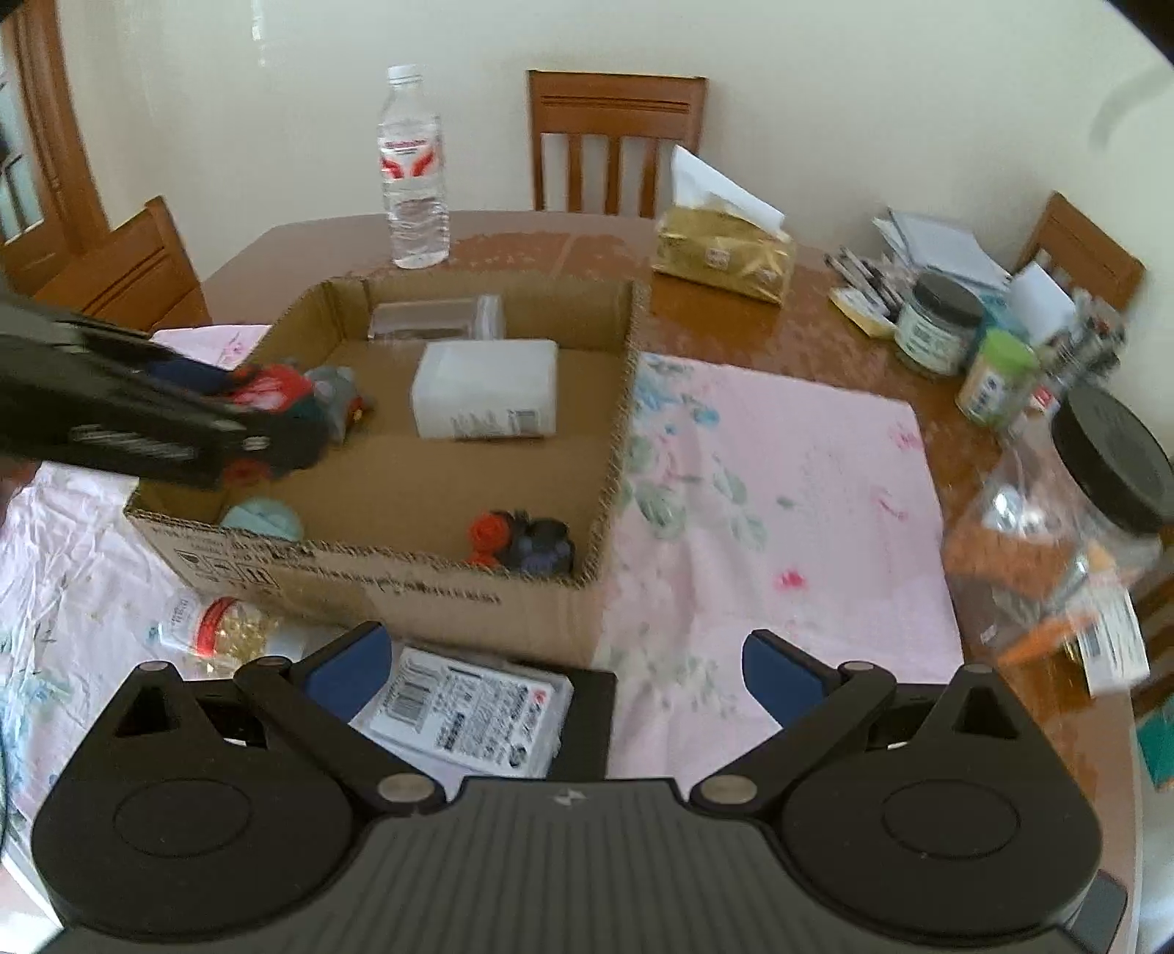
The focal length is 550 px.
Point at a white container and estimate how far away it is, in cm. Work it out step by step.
Position in the image: (470, 389)
Endpoints: (411, 391), (556, 387)
Apparent size = √((556 - 411)² + (391 - 387)²) = 145 px
Physical size ≈ 8.5 cm
Depth = focal length × physical size / apparent size = 550 × 8.5 / 145 = 32.2 cm
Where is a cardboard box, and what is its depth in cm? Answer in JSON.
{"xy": [389, 505], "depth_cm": 30.0}
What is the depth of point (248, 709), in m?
0.075
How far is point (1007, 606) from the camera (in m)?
0.226
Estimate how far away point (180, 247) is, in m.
0.538
